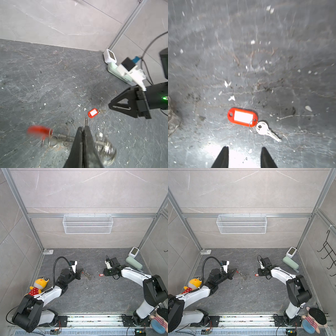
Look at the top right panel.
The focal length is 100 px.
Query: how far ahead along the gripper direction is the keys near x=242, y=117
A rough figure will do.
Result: About 7 centimeters.
